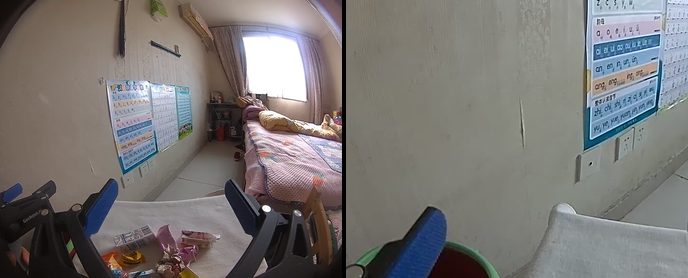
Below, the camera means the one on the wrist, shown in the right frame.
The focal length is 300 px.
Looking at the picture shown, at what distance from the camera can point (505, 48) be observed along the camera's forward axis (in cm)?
54.4

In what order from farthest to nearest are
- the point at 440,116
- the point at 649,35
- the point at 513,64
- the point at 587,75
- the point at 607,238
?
the point at 649,35
the point at 587,75
the point at 513,64
the point at 440,116
the point at 607,238

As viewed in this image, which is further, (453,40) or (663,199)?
(663,199)

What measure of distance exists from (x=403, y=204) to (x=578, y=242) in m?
0.33

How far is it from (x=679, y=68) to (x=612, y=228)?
832mm

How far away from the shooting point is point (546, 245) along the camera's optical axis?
44.8 centimetres

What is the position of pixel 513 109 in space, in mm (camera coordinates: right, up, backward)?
(-7, 59, -608)

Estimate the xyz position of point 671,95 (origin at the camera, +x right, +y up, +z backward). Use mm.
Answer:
(588, 168, -1019)

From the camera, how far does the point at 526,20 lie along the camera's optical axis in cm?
54.4

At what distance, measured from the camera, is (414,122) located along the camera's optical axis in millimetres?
491

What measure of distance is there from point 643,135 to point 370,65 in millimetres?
878

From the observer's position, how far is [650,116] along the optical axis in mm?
964

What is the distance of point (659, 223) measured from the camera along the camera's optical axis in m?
1.02

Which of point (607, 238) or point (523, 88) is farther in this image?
point (523, 88)

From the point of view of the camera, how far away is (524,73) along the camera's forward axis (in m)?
0.59

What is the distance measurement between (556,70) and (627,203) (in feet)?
2.23

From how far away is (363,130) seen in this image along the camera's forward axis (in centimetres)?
44.0

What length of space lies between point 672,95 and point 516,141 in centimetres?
73.2

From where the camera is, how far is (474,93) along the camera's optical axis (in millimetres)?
542

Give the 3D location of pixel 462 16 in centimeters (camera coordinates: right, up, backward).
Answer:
(-9.9, 20.5, -46.9)

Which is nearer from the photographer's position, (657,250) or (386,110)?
(657,250)

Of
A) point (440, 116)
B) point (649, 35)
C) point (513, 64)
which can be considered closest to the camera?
point (440, 116)

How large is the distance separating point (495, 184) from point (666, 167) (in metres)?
0.91
